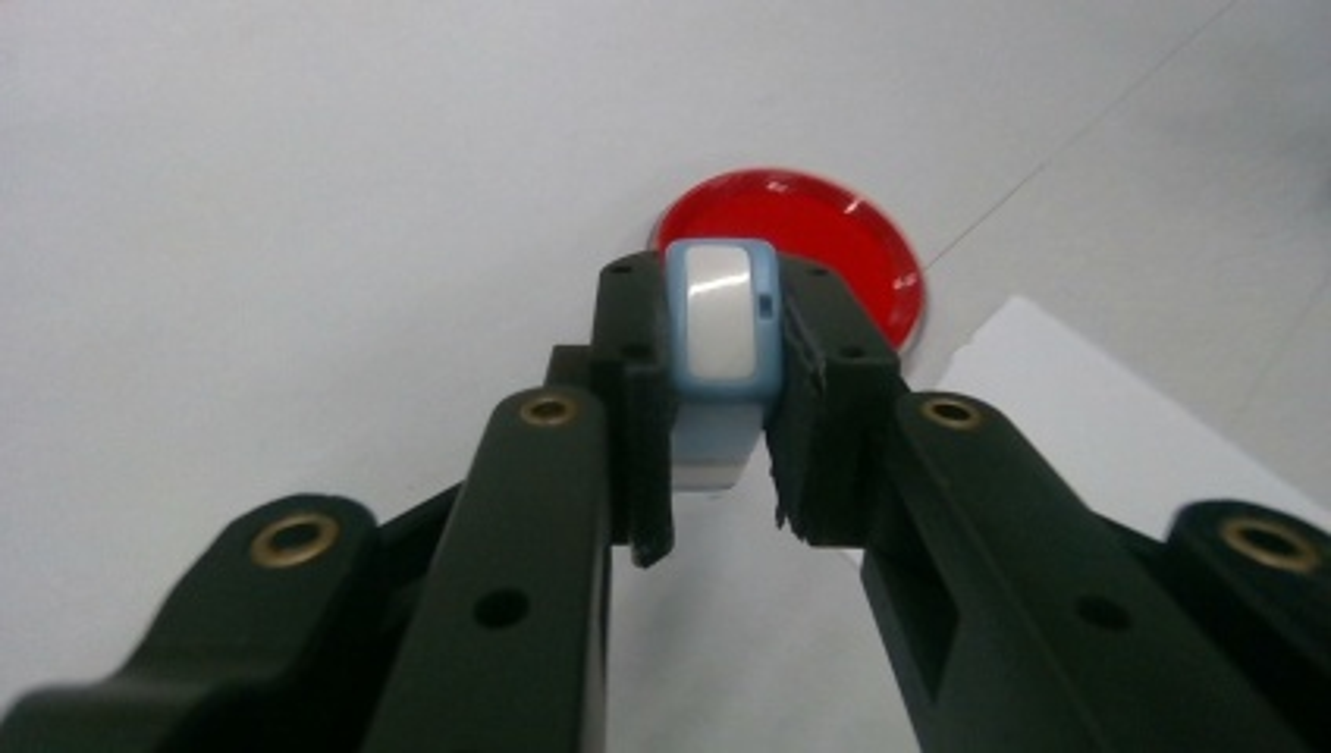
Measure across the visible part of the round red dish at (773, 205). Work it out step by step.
True size ≈ 7.0 cm
Edges: (688, 193), (920, 289)
Size in pixels = sqrt((920 - 688)^2 + (289 - 193)^2) = 251 px
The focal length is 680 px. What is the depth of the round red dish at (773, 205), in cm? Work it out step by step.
Distance = focal length * true size / size in pixels = 680 * 7.0 / 251 = 19.0 cm
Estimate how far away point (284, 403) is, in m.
0.166
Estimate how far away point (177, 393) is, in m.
0.165
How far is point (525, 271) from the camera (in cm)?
19.6
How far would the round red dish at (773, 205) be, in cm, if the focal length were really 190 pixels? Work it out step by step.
Distance = focal length * true size / size in pixels = 190 * 7.0 / 251 = 5.3 cm
